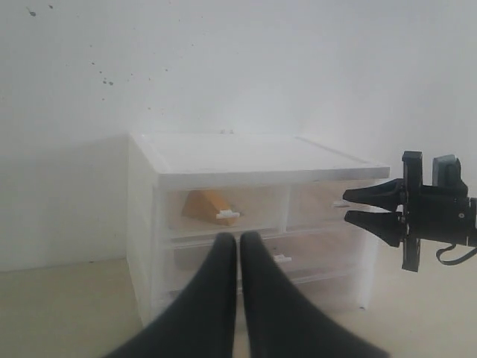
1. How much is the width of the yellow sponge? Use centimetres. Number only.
3.9
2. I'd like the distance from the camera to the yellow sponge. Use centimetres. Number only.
44.1
